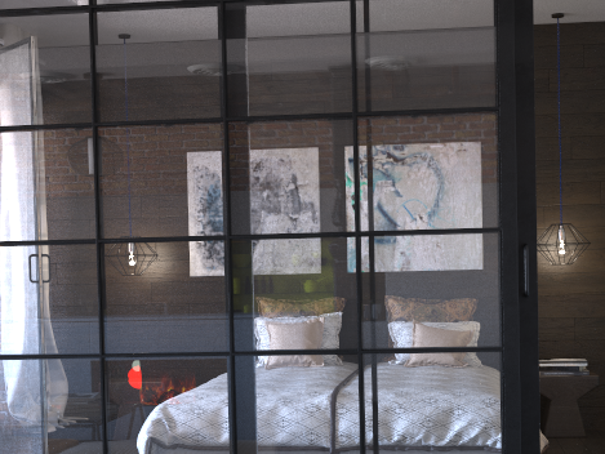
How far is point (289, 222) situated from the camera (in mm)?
3670

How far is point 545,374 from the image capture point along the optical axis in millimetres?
7296

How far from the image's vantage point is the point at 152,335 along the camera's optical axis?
3.72 m

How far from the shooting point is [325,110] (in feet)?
12.0

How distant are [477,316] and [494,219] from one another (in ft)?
1.01

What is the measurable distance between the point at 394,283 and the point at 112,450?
1072 millimetres

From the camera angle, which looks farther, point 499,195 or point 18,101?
point 18,101

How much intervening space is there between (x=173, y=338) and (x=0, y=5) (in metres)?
1.22

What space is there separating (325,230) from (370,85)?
48 centimetres

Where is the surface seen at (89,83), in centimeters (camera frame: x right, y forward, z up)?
(-69, 378, 46)

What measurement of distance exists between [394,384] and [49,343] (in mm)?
1139

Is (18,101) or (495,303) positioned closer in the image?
(495,303)

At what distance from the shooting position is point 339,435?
3.62 m

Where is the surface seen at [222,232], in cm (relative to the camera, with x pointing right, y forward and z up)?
(-26, 370, -2)

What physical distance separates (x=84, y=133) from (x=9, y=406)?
0.93 m

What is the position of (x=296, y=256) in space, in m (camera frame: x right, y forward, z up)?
(-0.02, 3.66, -0.09)

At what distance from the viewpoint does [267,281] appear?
3672 mm

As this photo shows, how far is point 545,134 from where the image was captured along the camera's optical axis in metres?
7.73

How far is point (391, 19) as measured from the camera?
3.66m

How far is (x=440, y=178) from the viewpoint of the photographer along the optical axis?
142 inches
